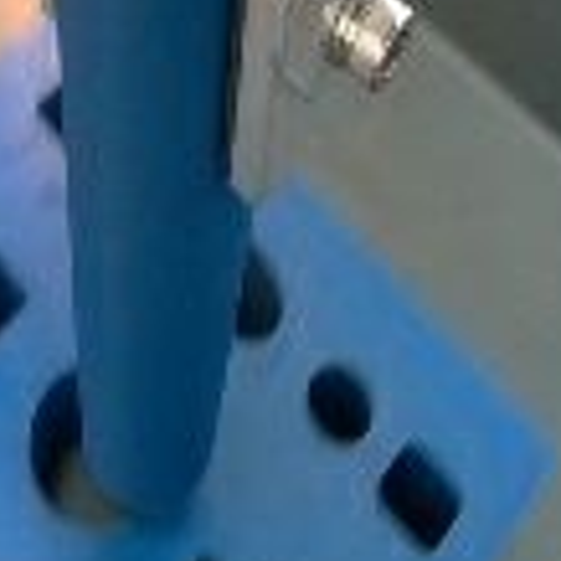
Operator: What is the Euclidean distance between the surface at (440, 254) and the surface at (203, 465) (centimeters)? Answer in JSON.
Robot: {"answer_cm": 18.3}
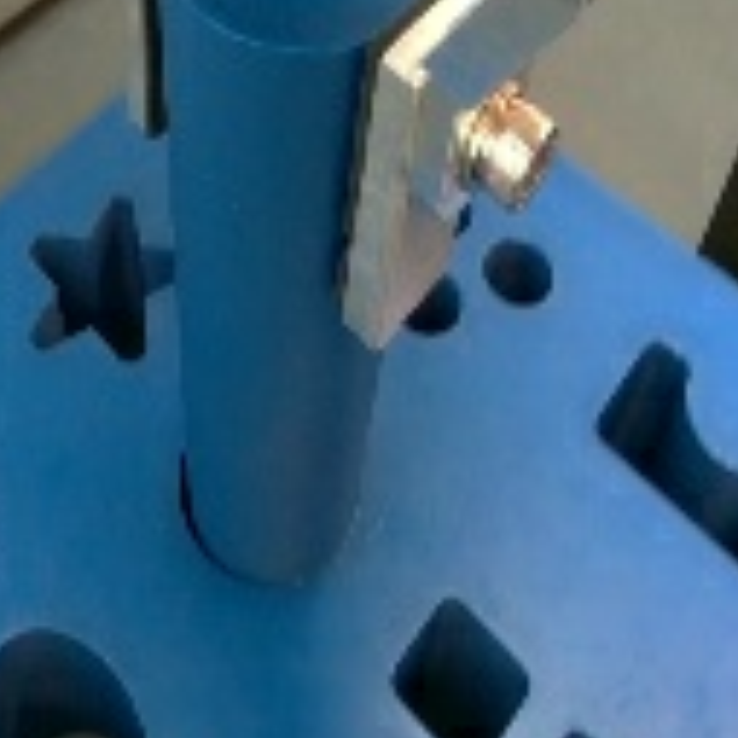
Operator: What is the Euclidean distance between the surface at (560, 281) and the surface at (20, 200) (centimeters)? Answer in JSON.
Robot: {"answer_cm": 15.1}
